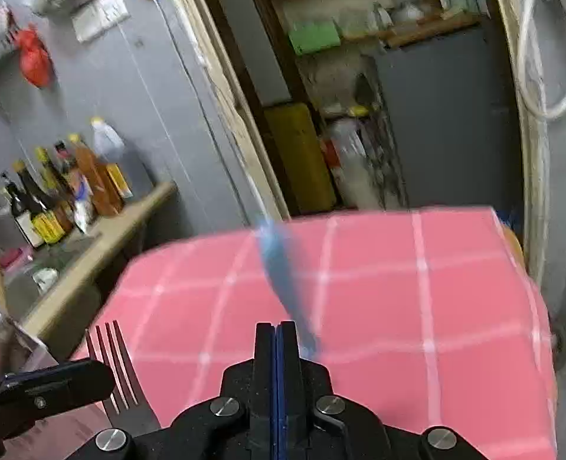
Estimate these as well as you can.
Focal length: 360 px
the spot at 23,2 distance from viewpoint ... 25 in
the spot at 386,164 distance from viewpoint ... 69 in
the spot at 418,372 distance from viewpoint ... 10 in
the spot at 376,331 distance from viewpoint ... 12 in
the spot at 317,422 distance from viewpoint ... 3 in
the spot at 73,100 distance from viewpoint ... 34 in
